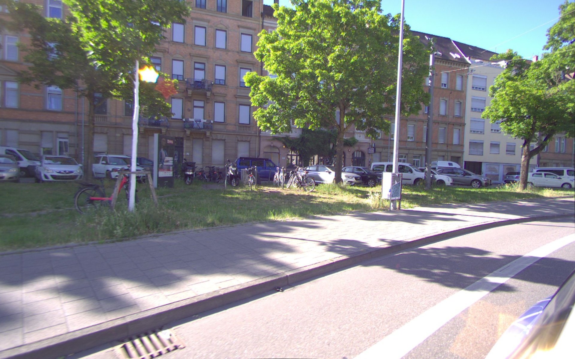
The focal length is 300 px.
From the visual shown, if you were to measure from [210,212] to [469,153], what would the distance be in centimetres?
4071

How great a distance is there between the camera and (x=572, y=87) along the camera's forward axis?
17.1 meters

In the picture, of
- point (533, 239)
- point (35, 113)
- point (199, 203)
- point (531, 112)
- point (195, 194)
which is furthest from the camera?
point (35, 113)

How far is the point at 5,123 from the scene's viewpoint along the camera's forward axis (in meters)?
24.2

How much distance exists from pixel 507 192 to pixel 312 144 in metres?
18.1

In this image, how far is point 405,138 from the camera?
1393 inches

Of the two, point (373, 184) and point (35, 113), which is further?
point (35, 113)

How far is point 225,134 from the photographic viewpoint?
96.2 ft

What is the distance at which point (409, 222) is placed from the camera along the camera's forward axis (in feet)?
26.2

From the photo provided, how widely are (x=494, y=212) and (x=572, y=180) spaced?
22.2 meters

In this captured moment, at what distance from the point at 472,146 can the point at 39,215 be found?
43926 mm

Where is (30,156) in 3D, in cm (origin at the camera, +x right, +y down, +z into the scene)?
(-1884, -141, 2215)

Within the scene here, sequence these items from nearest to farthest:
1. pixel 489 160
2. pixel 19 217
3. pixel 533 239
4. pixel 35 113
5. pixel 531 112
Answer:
pixel 19 217
pixel 533 239
pixel 531 112
pixel 35 113
pixel 489 160

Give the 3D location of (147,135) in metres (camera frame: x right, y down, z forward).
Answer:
(-12.52, -3.63, 27.29)

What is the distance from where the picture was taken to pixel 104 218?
6.04 m

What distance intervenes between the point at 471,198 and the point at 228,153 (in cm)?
2133

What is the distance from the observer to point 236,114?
29600mm

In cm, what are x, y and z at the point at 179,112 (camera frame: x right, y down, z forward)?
(-990, -584, 2814)

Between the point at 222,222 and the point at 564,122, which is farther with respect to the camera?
the point at 564,122

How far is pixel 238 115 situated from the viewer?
29.7 m

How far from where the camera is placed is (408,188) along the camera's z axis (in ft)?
58.0

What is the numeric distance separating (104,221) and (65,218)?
155 centimetres

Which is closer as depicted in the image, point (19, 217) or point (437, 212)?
point (19, 217)
